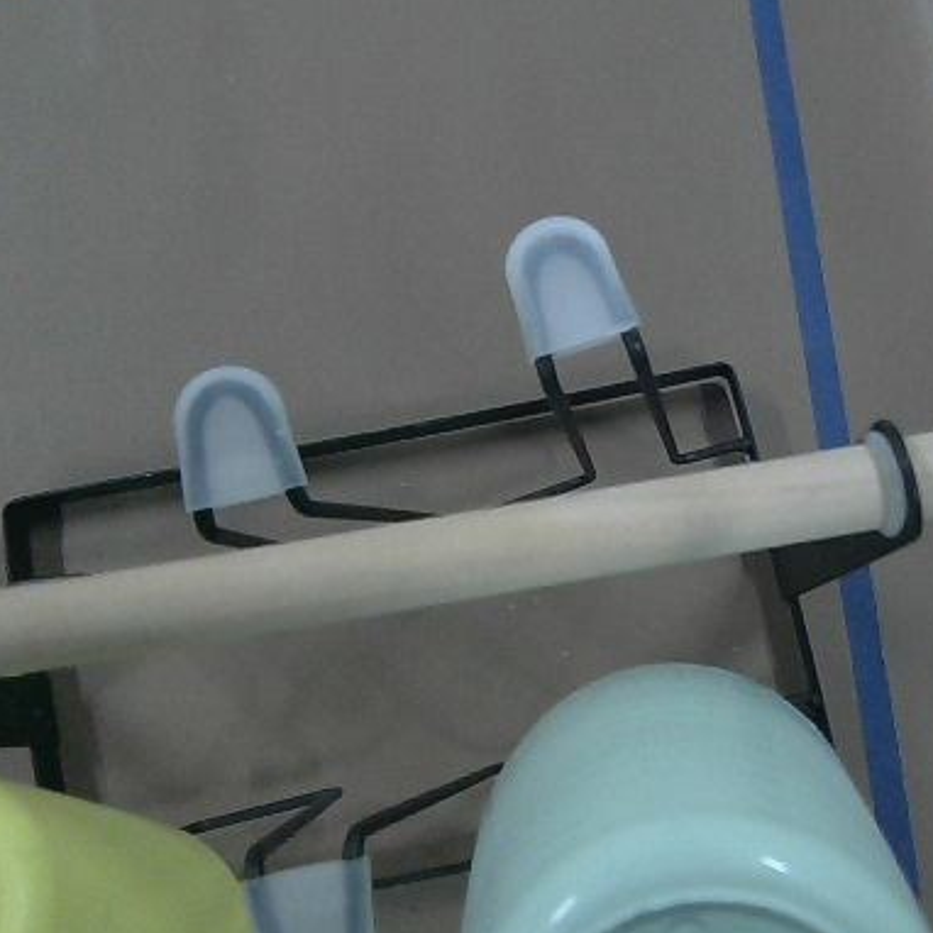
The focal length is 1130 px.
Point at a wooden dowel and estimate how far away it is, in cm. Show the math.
Location: (399, 560)
Edges: (351, 530), (366, 617)
Size in pixels = √((366 − 351)² + (617 − 530)²) = 88 px
Physical size ≈ 1.3 cm
Depth = focal length × physical size ÷ size in pixels = 1130 × 1.3 ÷ 88 = 16.7 cm
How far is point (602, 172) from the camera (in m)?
0.379
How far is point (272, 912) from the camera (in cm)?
18.7
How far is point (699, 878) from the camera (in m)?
0.121
